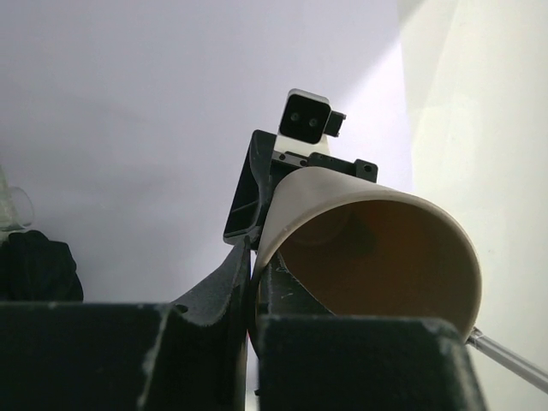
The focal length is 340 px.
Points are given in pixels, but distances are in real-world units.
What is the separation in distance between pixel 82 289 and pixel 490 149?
1.109 metres

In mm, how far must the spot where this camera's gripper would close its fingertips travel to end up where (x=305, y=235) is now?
93

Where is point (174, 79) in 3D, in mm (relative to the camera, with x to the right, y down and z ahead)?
(-197, -258, 668)

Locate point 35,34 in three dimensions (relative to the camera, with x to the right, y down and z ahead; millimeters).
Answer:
(-431, -315, 603)

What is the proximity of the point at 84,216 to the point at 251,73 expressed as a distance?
0.447 meters

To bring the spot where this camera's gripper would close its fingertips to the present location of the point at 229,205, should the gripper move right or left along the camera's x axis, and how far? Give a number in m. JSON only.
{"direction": "left", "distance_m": 0.088}

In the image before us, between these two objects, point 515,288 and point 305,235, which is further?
point 515,288

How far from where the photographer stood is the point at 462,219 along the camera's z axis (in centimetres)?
98.3

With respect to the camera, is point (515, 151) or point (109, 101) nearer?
point (109, 101)

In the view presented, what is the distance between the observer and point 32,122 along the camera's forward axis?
617 mm

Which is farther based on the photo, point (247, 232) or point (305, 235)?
point (305, 235)

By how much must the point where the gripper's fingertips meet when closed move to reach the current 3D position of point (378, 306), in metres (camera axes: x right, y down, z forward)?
(0.059, 0.032, 0.020)

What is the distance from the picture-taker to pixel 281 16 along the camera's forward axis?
70.4 cm

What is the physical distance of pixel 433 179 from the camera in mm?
940

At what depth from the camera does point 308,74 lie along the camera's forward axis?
2.415 feet

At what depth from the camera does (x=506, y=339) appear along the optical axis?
1.097 m

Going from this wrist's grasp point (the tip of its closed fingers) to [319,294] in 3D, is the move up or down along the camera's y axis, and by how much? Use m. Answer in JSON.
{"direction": "down", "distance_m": 0.032}

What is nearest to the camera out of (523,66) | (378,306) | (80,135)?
(378,306)

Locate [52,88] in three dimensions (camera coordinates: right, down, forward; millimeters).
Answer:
(-411, -222, 619)

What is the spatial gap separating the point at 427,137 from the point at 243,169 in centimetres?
79.0

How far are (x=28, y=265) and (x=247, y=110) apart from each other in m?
0.482

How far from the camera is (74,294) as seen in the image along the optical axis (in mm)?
607

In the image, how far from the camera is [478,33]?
0.910 m

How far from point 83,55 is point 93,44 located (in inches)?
1.08

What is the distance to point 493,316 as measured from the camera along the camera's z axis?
1066 millimetres

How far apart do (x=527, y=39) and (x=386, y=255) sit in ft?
3.729

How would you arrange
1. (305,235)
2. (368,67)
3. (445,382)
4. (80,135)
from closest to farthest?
1. (445,382)
2. (305,235)
3. (80,135)
4. (368,67)
